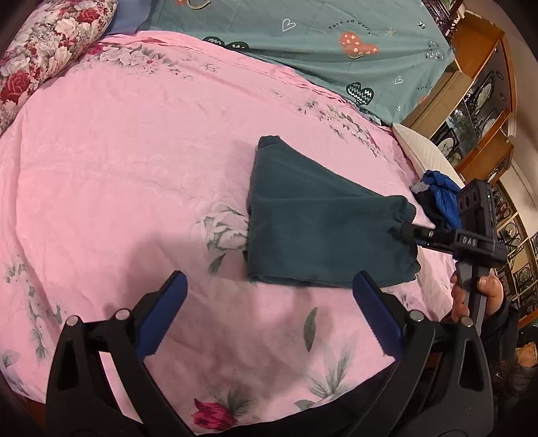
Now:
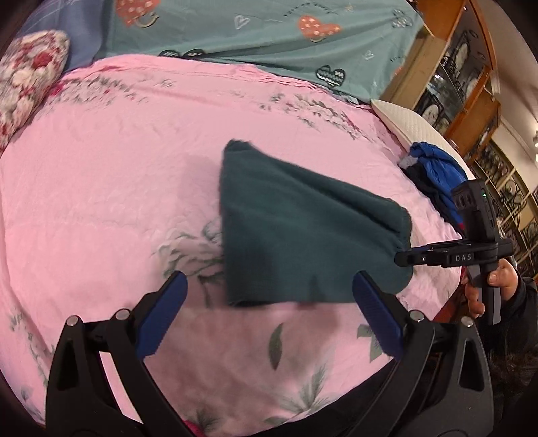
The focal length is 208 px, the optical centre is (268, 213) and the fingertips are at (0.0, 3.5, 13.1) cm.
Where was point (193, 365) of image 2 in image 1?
[233, 340]
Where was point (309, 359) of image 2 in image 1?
[337, 345]
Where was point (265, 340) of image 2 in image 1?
[301, 322]
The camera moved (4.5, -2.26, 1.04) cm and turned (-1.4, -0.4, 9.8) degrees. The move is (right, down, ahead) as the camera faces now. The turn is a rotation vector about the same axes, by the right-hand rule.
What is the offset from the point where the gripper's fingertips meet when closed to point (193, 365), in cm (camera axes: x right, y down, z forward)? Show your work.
In image 1: (233, 340)
Lens distortion: too large to triangulate
Depth ~ 11.3 cm
Right of the camera ~ -5.4 cm
Down from the camera ~ 11.0 cm
From the fingertips = (right, down, depth) - fingertips = (-5.4, 11.0, 11.3) - (0.0, 3.5, 13.1) = (-5.4, 7.5, -1.8) cm
Between the fingers? no
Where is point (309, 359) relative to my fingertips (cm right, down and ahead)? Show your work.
In image 1: (337, 345)
Lens distortion: too large to triangulate
Depth ~ 13.8 cm
Right of the camera ~ 3.4 cm
Down from the camera ~ 12.1 cm
From the fingertips = (right, down, depth) - fingertips = (3.4, 12.1, 13.8) - (0.0, 3.5, 13.1) = (3.4, 8.6, 0.7) cm
Between the fingers? no
